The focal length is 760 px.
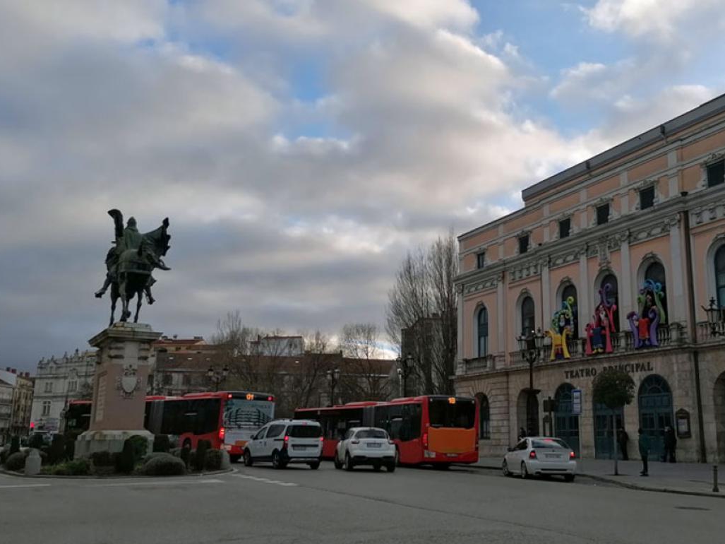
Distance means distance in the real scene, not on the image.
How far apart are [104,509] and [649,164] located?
1256 inches

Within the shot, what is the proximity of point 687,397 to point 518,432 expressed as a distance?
12.9 m

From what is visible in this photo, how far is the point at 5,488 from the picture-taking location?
58.6 feet

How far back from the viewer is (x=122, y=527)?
11055 millimetres

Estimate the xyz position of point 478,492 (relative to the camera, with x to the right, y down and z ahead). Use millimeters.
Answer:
(2766, 5276, 18271)

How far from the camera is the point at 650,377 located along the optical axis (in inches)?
1399

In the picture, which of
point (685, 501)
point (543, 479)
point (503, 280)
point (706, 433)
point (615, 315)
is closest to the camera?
point (685, 501)

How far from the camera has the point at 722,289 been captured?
3352 centimetres

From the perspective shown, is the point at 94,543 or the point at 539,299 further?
the point at 539,299

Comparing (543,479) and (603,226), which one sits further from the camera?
(603,226)

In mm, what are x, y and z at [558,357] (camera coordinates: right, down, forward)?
(10669, 4629, 41660)

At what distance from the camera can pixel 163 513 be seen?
1287cm

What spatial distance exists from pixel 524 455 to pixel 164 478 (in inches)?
471

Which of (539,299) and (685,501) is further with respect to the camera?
(539,299)

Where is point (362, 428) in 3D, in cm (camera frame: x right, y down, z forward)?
(0, 571, 2779)

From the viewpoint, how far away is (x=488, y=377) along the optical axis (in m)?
47.5

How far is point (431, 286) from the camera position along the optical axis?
5497 cm

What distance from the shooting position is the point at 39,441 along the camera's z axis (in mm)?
38447

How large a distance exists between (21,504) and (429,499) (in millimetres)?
8111

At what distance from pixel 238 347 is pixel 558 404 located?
4322 cm

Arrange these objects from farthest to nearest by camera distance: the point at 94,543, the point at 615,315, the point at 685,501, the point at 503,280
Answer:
the point at 503,280, the point at 615,315, the point at 685,501, the point at 94,543

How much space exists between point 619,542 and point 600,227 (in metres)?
31.4

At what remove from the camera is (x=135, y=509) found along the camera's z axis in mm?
13513
